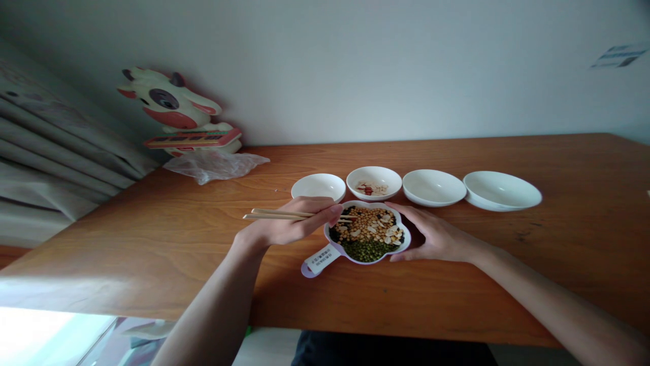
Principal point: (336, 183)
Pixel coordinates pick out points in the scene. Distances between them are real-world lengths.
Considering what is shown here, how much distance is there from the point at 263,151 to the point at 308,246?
467 millimetres

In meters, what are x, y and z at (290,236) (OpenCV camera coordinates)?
(-0.056, 0.085, 0.192)

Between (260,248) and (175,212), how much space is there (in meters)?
0.357

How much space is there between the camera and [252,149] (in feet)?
1.969

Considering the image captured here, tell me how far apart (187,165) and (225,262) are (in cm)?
44.5

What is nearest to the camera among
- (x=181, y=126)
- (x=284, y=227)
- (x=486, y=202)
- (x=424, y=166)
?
(x=284, y=227)

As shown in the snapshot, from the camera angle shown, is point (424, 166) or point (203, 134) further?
point (203, 134)

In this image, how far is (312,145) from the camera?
0.592 m

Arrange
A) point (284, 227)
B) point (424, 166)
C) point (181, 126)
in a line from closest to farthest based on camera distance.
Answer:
point (284, 227) → point (424, 166) → point (181, 126)

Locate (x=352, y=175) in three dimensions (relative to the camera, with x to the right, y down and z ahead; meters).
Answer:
(0.036, -0.026, 0.370)

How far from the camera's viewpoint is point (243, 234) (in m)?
0.211

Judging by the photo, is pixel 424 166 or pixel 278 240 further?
pixel 424 166

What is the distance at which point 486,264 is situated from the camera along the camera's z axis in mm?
218

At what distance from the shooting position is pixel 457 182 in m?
0.321

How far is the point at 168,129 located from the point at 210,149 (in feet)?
0.699

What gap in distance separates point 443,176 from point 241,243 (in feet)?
1.289

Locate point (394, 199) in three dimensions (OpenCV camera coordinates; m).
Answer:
(0.130, 0.047, 0.357)

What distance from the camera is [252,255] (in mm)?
195

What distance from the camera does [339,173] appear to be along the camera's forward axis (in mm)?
456

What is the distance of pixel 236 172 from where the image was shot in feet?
1.546

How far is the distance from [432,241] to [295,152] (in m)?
0.500

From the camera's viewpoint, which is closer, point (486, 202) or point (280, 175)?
point (486, 202)

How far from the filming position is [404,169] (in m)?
0.438
